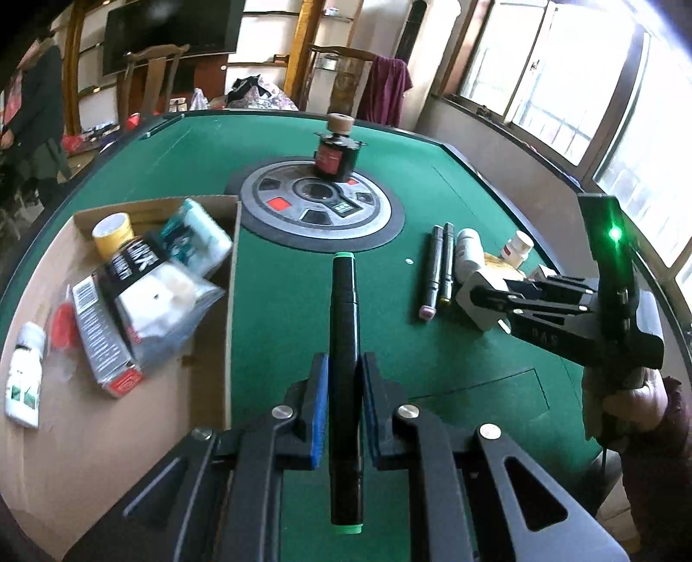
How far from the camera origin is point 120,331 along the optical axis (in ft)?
0.39

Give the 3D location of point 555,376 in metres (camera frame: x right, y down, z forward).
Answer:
(0.235, 0.096, 0.216)

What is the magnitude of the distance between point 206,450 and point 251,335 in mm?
130

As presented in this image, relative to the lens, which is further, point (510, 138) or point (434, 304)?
point (510, 138)

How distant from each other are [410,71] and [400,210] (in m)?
1.80

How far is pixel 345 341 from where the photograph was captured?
0.12 metres

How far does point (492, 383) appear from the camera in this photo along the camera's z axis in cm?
19.8

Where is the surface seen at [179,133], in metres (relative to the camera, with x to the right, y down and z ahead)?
(-0.341, -0.325, 0.397)

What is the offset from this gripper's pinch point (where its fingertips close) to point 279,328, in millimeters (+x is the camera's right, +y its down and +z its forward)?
(-48, -7, 60)

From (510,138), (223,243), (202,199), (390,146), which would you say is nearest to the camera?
(223,243)

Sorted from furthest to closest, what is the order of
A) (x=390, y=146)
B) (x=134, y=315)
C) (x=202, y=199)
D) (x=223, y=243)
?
1. (x=390, y=146)
2. (x=202, y=199)
3. (x=223, y=243)
4. (x=134, y=315)

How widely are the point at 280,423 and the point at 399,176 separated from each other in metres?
0.44

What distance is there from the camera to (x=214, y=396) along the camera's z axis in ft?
0.46

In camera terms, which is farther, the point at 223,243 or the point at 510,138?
the point at 510,138

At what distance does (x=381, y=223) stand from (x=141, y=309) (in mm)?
261

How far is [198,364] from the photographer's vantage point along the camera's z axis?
0.15m

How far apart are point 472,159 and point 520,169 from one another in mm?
388

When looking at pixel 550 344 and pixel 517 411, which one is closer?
pixel 550 344

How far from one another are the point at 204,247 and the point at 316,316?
0.10m

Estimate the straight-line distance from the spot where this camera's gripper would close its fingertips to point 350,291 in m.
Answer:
0.04

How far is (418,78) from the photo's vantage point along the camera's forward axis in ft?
4.64

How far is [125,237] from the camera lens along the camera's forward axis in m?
0.17

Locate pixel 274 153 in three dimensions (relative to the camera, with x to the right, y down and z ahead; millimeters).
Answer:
(-115, -225, 383)

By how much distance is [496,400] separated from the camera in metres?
0.19

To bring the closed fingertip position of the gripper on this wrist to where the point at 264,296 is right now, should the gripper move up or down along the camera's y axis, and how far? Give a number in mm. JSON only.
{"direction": "up", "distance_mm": 30}

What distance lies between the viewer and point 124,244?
173mm

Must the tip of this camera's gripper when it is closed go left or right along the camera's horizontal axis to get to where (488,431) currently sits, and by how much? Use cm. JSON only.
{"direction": "right", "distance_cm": 4.1}
